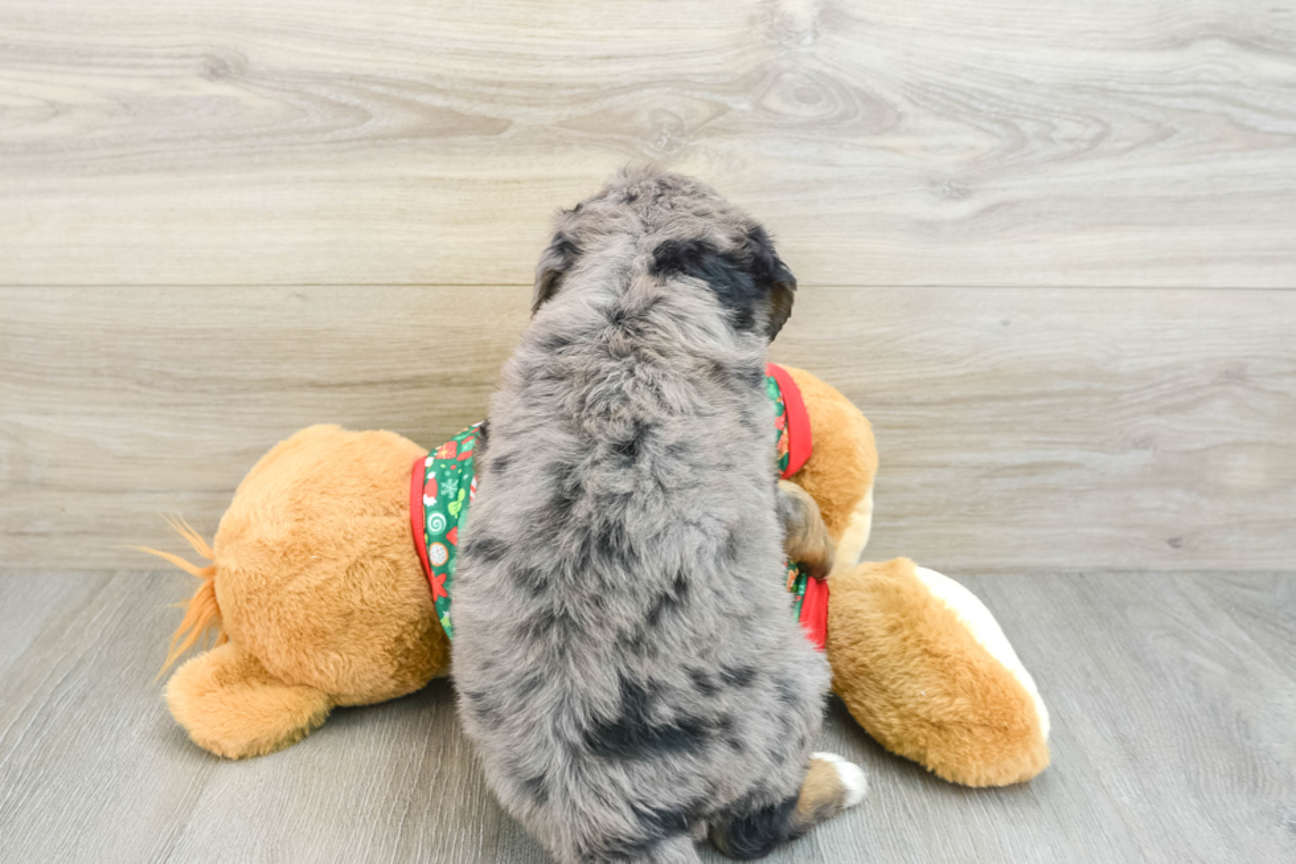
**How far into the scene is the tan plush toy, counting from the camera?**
49.9 cm

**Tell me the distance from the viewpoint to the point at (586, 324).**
41.2 cm

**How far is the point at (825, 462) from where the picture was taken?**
52.2 cm

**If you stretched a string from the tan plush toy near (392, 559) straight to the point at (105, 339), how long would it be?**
21.5 cm

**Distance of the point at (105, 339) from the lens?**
58.3 cm

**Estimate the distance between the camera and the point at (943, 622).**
49.6 cm

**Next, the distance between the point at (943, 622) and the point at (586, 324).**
21.4 cm

